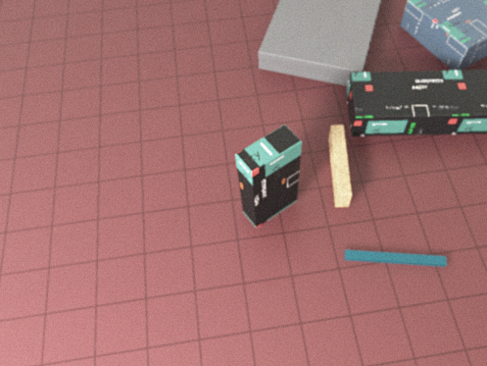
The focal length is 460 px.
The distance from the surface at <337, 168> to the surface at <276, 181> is 8.4 centimetres.
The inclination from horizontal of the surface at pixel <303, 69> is 90°.
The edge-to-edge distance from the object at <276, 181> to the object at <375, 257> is 7.4 centimetres.
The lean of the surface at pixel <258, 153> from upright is 90°.
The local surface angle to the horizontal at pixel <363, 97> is 0°.
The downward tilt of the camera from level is 57°.
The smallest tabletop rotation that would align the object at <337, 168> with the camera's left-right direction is 89°.
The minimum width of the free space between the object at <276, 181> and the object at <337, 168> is 4.0 centimetres.
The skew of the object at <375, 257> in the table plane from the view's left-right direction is 6°.
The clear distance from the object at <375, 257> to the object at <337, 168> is 5.1 centimetres.
